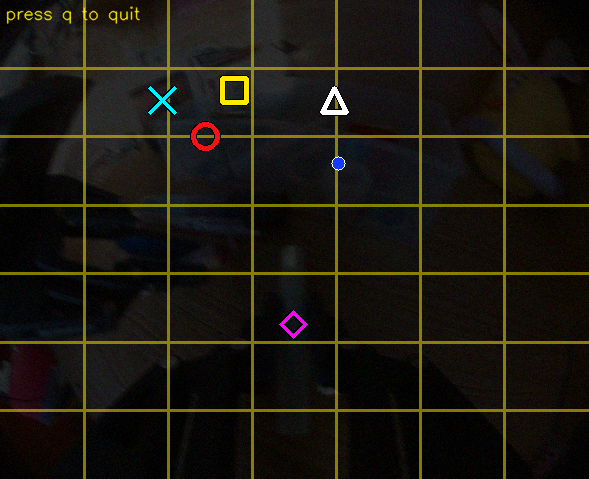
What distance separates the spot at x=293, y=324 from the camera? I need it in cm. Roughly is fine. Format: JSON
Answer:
{"answer_cm": 11}
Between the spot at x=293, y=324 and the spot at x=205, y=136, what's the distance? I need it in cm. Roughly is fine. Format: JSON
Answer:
{"answer_cm": 15}
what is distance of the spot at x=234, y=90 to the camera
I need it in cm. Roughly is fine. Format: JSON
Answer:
{"answer_cm": 24}
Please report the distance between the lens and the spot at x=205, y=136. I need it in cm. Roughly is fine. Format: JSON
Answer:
{"answer_cm": 16}
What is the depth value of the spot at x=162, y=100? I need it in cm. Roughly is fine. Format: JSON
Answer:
{"answer_cm": 21}
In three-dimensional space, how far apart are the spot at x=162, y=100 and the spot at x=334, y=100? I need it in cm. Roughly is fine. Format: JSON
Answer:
{"answer_cm": 21}
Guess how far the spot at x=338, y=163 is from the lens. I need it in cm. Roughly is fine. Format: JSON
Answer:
{"answer_cm": 13}
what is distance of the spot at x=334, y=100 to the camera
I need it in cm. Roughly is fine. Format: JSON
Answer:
{"answer_cm": 23}
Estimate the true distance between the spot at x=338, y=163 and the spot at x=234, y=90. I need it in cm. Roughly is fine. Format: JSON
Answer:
{"answer_cm": 22}
